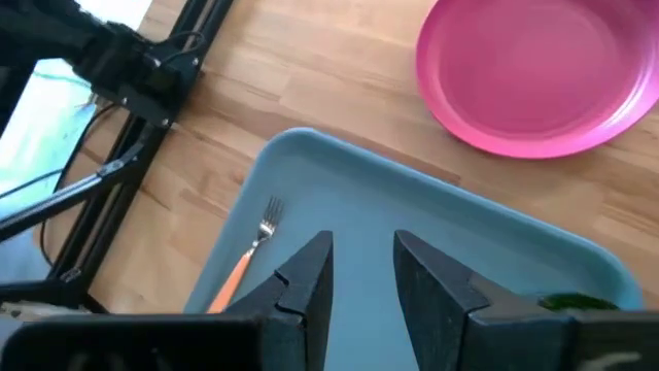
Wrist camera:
Input: Splitting the image down the middle and listing items per half, on which half's list, right or left, does the pink-red plate @ [539, 67] not appear?
[1] right [2] left
Output: [2] left
Input: Would turning the camera left swing it away from or toward the pink-red plate @ [539, 67]?
[1] toward [2] away from
Output: [2] away from
